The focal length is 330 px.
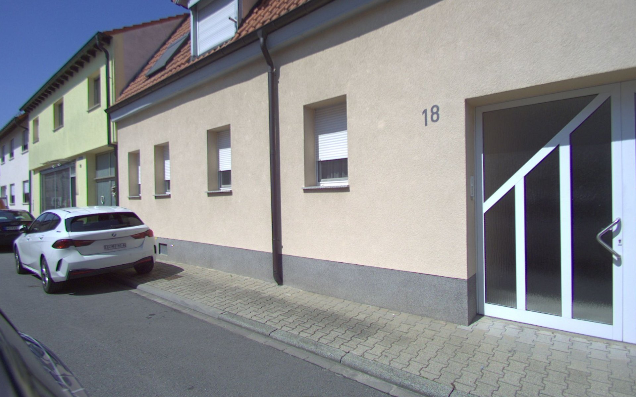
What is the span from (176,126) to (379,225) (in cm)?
568

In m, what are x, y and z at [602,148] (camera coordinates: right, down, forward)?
(2.83, -0.46, 3.23)

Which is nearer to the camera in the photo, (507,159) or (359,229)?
(507,159)

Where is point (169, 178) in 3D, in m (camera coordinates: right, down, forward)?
(-3.75, -0.47, 8.61)

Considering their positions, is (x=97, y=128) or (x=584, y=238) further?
(x=97, y=128)

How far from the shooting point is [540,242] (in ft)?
11.6

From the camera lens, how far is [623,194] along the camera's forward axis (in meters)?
3.11

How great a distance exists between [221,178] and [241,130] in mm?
1430

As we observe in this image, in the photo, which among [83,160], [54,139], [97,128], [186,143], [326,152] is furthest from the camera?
[54,139]

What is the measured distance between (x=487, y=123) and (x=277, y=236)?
340cm

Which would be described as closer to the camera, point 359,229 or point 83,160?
point 359,229

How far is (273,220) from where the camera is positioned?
18.0 ft

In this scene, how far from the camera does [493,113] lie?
376cm

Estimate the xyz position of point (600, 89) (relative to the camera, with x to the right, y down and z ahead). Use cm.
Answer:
(280, -102, 321)

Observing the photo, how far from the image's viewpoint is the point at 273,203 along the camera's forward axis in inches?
214

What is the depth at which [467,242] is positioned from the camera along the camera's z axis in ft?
11.9

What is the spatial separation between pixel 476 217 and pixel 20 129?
26.3 metres

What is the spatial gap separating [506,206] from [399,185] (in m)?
1.20

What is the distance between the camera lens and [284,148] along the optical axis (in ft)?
17.8

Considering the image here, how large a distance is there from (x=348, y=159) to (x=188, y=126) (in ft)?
13.9

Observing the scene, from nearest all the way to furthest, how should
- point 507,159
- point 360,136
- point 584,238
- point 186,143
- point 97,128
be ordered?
point 584,238
point 507,159
point 360,136
point 186,143
point 97,128

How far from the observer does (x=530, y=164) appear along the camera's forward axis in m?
3.59

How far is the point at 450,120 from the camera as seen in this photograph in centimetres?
374
